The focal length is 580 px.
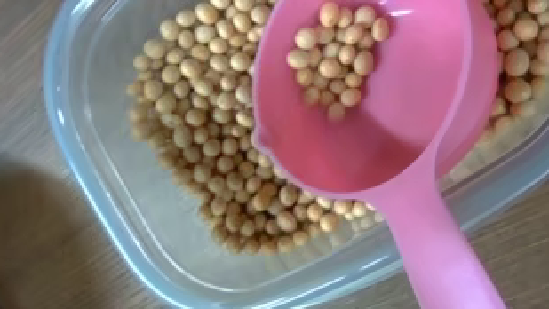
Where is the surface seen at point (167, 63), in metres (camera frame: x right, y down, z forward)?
(-0.037, -0.032, 0.214)

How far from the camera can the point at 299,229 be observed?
0.20 m

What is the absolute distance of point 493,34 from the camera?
153mm

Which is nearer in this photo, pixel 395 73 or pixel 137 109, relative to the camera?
pixel 395 73

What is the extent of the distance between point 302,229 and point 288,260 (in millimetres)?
16

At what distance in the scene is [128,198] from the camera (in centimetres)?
19.6

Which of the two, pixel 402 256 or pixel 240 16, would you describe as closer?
pixel 402 256

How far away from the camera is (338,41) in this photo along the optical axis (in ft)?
0.63

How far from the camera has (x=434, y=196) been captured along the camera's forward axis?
0.14 meters

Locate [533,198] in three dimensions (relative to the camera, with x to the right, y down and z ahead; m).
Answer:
(0.095, 0.016, 0.200)

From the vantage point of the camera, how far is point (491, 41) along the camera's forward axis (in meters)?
0.15

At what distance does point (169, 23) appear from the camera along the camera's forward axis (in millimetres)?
206

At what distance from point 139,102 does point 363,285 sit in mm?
104

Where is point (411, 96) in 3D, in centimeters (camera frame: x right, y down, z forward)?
(4.3, -1.8, 17.9)

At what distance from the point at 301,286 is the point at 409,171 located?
50 millimetres

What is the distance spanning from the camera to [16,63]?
30.1 cm

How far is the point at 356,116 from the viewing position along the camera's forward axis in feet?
0.63

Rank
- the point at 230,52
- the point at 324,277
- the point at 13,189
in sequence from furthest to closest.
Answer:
the point at 13,189, the point at 230,52, the point at 324,277

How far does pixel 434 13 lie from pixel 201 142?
93mm

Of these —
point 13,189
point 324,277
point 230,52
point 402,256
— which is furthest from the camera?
point 13,189

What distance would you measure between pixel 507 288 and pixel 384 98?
90 mm

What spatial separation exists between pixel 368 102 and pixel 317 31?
0.093ft
